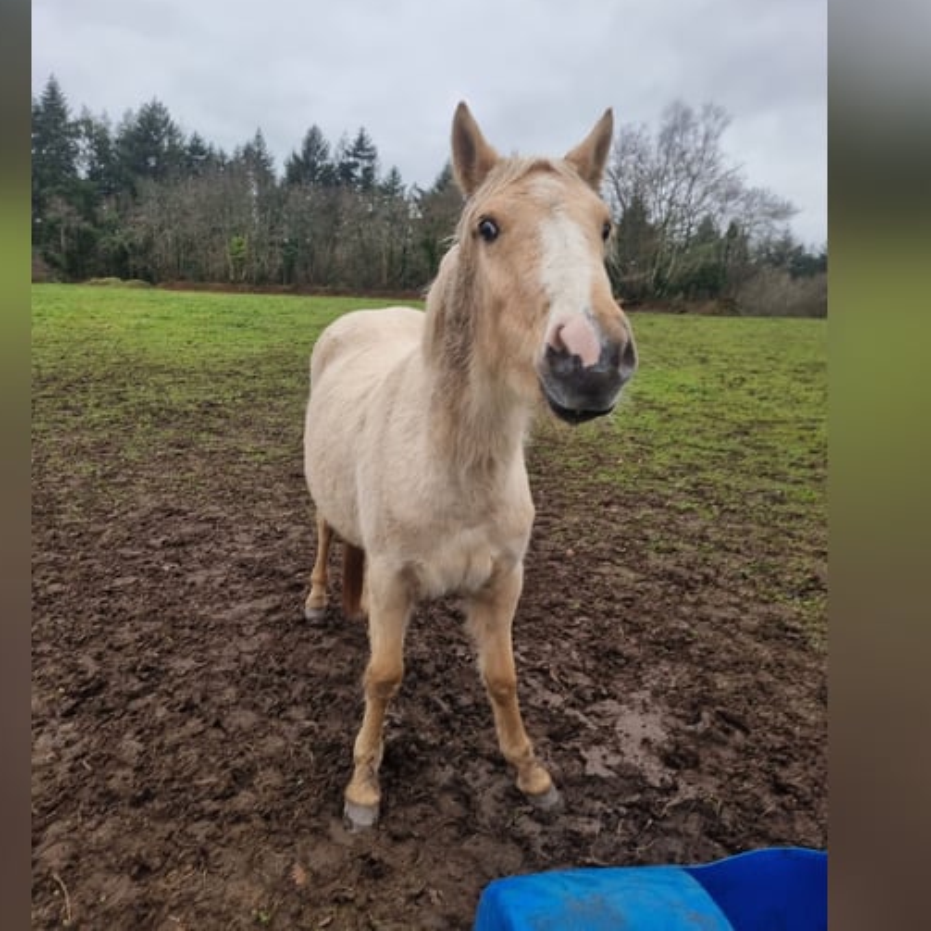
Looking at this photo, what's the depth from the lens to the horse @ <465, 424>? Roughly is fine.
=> 1.5 m
